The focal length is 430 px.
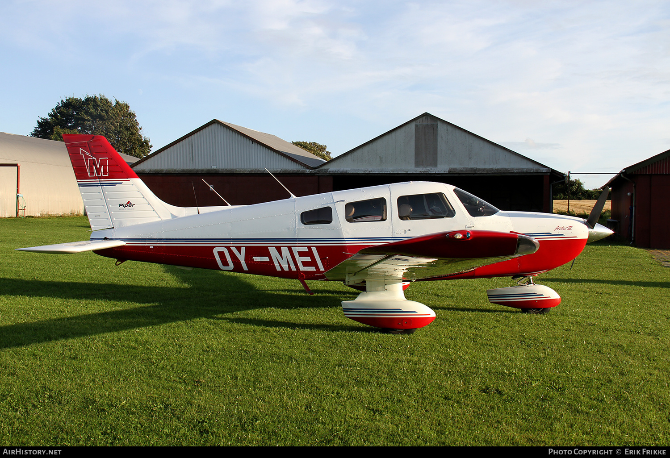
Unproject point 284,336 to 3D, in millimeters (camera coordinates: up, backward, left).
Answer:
(-1421, -5707, 671)

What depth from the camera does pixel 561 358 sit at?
4930 mm

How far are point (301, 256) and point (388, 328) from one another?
67.0 inches

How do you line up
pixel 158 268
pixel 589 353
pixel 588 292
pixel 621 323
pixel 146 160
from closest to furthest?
pixel 589 353
pixel 621 323
pixel 588 292
pixel 158 268
pixel 146 160

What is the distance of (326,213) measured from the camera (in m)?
6.44

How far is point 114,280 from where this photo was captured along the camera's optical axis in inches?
368

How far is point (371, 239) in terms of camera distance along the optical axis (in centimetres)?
629

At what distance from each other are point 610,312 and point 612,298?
1174 mm

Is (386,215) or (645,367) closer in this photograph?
(645,367)

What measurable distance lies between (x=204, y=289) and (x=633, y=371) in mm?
7125

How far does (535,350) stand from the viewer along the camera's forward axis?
17.0 ft

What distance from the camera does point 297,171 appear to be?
69.9ft

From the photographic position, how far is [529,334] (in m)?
5.80

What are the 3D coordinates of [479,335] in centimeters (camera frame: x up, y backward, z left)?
(-143, -581, -194)

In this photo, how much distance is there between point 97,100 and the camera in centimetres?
7838

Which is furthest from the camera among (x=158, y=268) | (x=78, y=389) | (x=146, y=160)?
(x=146, y=160)

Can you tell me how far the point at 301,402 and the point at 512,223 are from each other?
169 inches

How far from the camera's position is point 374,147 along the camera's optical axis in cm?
2036

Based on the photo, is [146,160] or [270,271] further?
[146,160]

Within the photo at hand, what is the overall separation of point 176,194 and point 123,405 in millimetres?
19988

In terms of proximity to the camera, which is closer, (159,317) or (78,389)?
(78,389)

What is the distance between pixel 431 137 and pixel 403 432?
18.0 meters

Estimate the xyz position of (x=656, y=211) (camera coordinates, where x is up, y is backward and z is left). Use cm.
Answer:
(71, -1742, -1298)
